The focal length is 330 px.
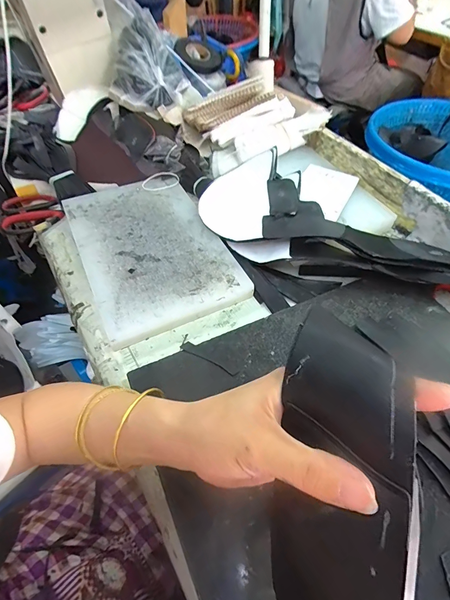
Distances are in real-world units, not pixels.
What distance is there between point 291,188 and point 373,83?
1.577 metres

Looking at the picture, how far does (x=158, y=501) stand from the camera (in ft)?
1.025

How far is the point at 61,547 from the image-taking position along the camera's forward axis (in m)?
0.393

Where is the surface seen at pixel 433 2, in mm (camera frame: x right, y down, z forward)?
(1168, -1668, 1830)

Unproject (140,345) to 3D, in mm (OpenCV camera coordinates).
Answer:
(-106, 58, 410)

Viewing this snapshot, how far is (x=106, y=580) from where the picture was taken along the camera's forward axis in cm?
37.2

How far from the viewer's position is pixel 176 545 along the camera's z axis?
0.964ft

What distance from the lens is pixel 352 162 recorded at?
60.5cm

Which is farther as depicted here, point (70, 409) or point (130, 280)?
point (130, 280)

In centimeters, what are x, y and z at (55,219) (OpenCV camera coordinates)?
(-29.1, -13.9, 56.0)

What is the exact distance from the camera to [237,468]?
0.167 m

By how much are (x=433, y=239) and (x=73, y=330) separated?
2.376ft

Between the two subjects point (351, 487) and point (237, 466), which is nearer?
point (351, 487)

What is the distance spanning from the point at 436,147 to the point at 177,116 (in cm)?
112.2

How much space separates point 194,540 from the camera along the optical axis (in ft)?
0.887

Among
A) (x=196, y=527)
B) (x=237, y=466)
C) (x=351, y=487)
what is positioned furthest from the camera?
(x=196, y=527)

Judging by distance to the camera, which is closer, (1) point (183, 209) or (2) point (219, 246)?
(2) point (219, 246)

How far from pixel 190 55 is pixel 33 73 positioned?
0.511m

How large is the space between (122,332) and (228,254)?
0.186 m

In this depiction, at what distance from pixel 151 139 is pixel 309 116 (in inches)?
12.51

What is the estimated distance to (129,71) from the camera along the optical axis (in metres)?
0.641

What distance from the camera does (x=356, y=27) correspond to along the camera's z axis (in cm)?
141.1

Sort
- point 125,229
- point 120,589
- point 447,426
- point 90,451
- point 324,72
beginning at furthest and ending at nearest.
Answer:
point 324,72
point 125,229
point 120,589
point 447,426
point 90,451
